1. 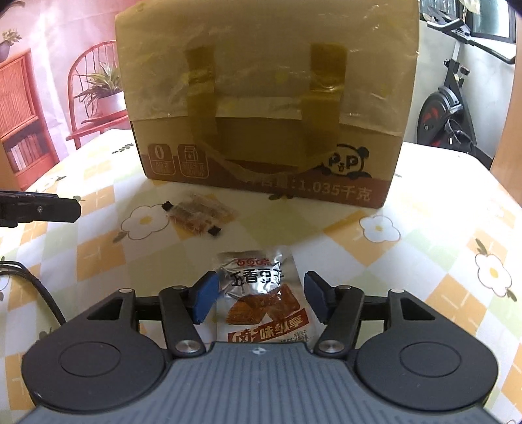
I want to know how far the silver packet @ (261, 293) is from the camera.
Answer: I'd say 128 millimetres.
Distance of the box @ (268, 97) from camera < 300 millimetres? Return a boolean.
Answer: True
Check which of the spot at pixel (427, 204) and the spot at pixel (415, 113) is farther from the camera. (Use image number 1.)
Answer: The farther one is the spot at pixel (415, 113).
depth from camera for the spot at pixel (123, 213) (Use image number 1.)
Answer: Its depth is about 240 millimetres.
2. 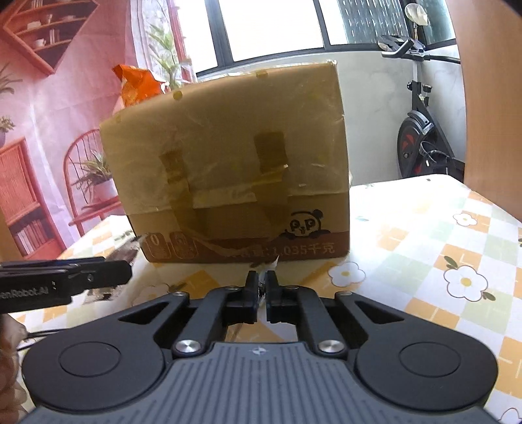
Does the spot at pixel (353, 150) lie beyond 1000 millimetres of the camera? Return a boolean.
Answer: True
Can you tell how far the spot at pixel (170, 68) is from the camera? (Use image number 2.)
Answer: The camera is 1130 millimetres from the spot at pixel (170, 68).
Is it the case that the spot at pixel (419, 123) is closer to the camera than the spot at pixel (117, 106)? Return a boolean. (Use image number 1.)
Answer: False
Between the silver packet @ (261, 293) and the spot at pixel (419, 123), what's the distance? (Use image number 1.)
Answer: Estimated: 1596 millimetres.
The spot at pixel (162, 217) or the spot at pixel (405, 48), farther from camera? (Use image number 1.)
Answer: The spot at pixel (162, 217) is more distant.
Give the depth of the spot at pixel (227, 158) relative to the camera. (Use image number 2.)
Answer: 235 millimetres or so.
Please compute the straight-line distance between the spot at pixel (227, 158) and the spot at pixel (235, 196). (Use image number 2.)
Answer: Somewhere around 41 millimetres.
